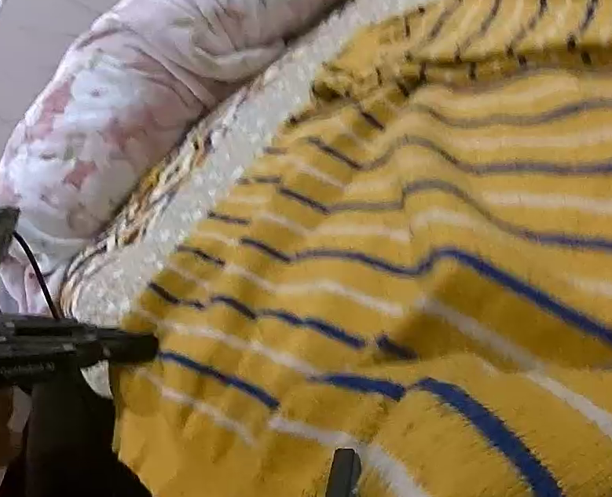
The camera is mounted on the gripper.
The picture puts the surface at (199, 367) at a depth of 24.8 centimetres.
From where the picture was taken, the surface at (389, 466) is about 9.5 centimetres away.
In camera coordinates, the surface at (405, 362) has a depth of 16.2 centimetres.
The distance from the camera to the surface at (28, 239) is 68.3 centimetres.
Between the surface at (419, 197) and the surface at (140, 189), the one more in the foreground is the surface at (419, 197).
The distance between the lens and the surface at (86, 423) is 38.4 centimetres.
